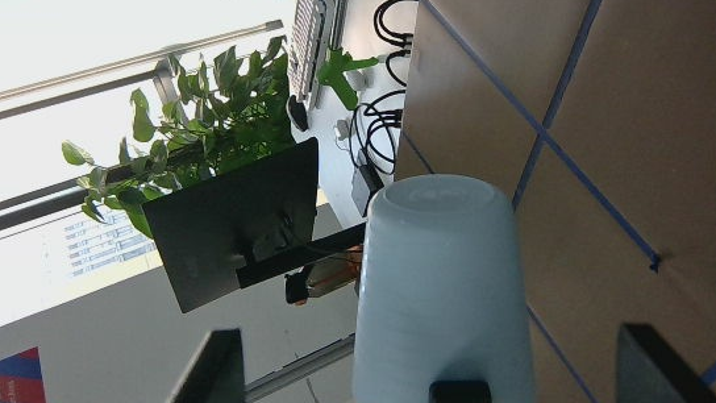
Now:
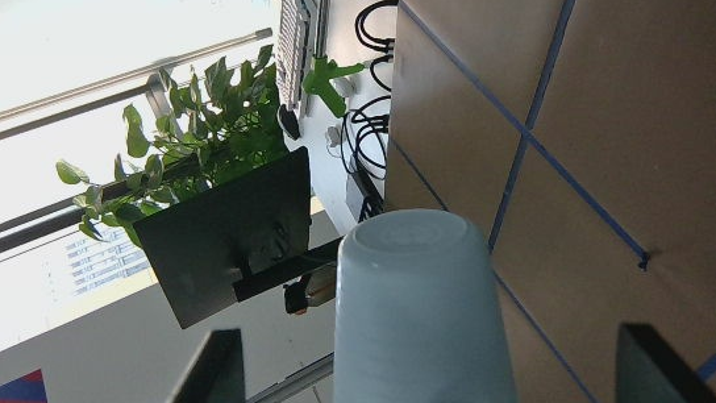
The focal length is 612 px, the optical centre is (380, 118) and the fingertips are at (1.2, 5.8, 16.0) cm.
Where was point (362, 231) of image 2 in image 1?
[392, 190]
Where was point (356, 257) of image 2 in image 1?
[386, 214]
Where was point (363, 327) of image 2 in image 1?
[390, 282]
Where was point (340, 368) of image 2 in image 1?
[364, 322]
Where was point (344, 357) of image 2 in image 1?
[369, 312]
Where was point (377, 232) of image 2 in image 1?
[406, 193]
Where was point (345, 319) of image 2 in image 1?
[373, 274]
